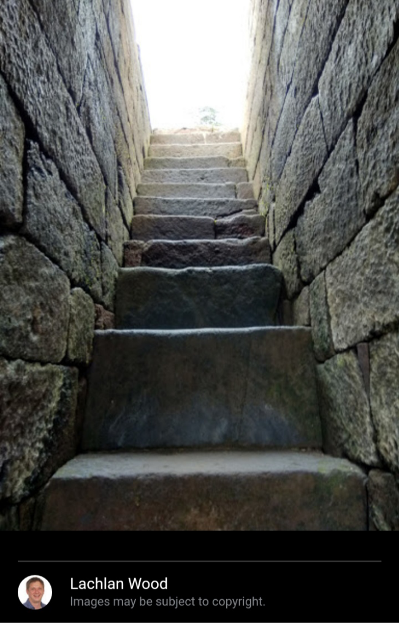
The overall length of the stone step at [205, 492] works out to 83.3 centimeters.
